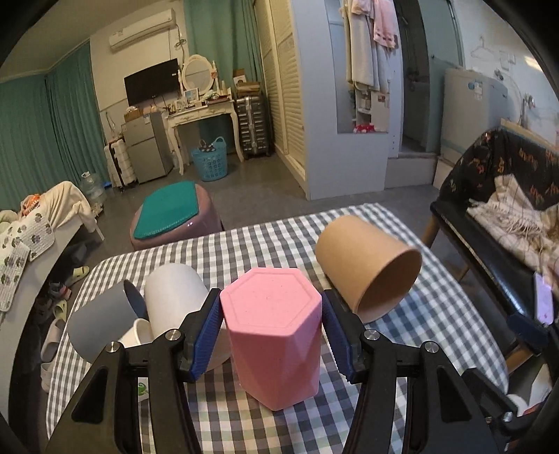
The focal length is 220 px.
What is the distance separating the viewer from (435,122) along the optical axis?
45.00 inches

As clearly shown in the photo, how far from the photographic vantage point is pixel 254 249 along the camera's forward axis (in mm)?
304

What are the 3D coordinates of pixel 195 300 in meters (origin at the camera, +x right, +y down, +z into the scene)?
(-0.065, 0.052, 0.171)

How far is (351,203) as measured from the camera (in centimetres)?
136.4

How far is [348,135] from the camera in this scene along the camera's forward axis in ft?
3.82

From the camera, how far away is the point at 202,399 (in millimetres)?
149

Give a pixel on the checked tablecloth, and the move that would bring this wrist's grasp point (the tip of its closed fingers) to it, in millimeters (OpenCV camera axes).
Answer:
(437, 335), offset (176, 68, 30)

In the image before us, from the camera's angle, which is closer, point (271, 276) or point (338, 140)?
point (271, 276)

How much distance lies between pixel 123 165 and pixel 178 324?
2.74 m

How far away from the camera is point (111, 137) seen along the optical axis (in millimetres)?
2119

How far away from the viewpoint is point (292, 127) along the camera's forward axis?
150.2 centimetres

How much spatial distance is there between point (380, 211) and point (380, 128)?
119.0 cm

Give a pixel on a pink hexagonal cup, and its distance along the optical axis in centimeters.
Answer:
(274, 346), 8.7 centimeters

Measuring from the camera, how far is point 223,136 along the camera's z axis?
90.18 inches

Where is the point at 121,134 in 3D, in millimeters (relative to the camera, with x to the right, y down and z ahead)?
(-1945, -1353, 2019)

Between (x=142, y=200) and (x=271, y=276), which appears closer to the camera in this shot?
(x=271, y=276)

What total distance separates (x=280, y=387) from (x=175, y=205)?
22.21 inches

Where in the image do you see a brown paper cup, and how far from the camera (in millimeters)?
(369, 269), 157 millimeters

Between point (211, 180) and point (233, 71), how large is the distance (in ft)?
4.69

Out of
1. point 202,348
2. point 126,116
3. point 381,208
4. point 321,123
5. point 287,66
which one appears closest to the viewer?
point 202,348
